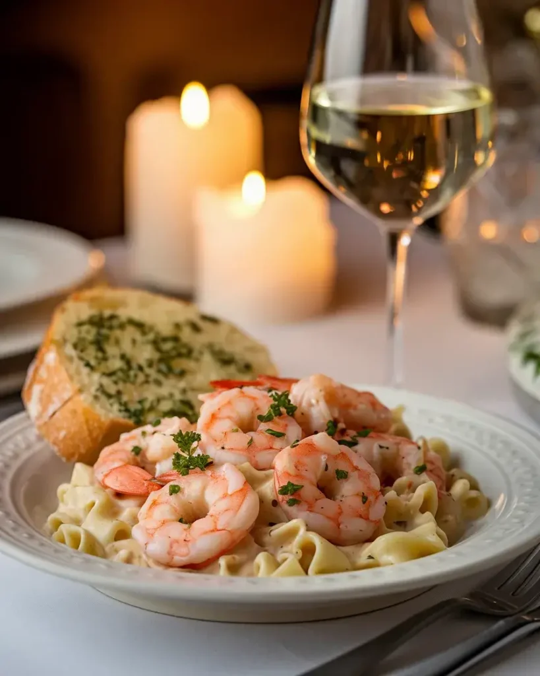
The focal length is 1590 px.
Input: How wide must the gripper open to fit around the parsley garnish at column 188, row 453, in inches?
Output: 0.6
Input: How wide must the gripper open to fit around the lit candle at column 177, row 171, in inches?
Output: 3.4
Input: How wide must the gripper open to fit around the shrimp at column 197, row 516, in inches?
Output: 2.0
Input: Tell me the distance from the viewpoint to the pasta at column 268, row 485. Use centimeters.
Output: 66.9
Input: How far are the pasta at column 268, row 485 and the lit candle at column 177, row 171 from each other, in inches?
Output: 23.9
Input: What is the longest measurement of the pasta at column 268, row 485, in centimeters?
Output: 17.6
